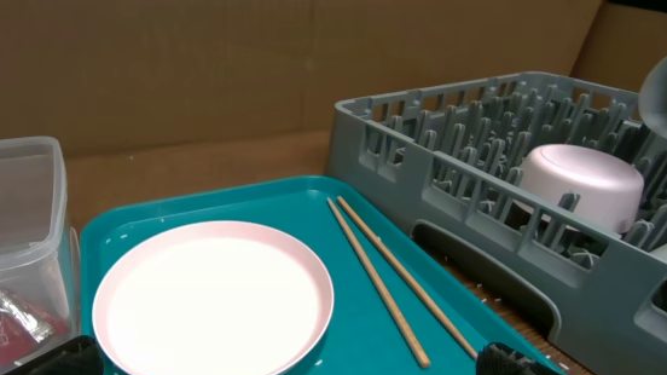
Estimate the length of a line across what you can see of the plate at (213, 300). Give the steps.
Physical size ≈ 17.7 cm
Edges: (93, 309), (331, 309)
Size in the image = 331 − 93 = 238 px
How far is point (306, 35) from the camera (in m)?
0.59
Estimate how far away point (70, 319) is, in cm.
26.9
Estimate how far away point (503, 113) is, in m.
0.67
